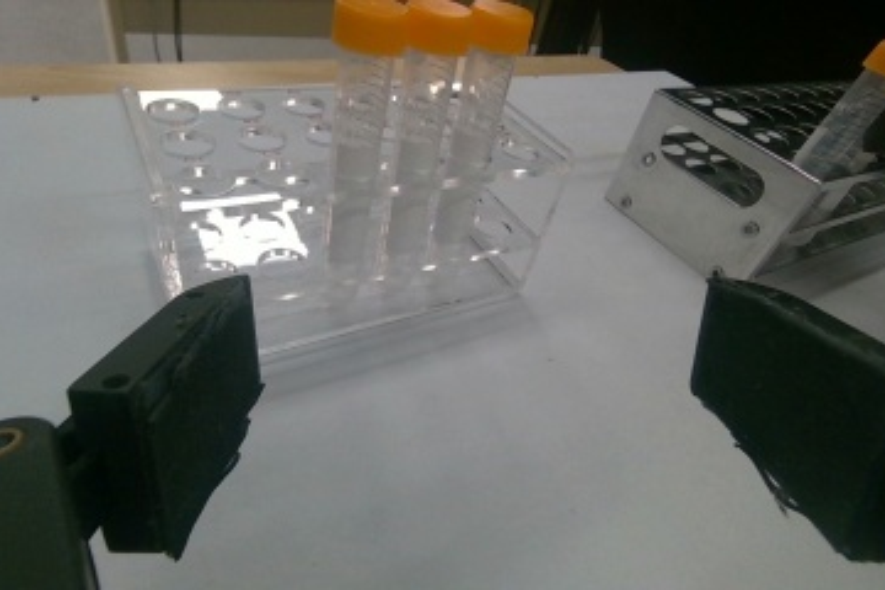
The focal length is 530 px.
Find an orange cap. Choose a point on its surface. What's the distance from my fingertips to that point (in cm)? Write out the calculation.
Where the fingertips would meet: pixel (468, 325), depth ≈ 11.2 cm
Orange cap: pixel (367, 33), depth ≈ 14.1 cm
Ahead = object depth - fingertip depth = 14.1 - 11.2 = 2.9 cm
Right of the fingertips ≈ -2.4 cm
Down from the fingertips ≈ -7.6 cm
Straight-line distance = sqrt(ahead^2 + right^2 + down^2) = sqrt(2.9^2 + (-2.4)^2 + (-7.6)^2) = 8.5 cm
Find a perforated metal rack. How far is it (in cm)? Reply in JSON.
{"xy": [711, 188], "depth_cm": 28.2}
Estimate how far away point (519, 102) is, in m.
0.447
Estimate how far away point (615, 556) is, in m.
0.166
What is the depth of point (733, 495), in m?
0.191
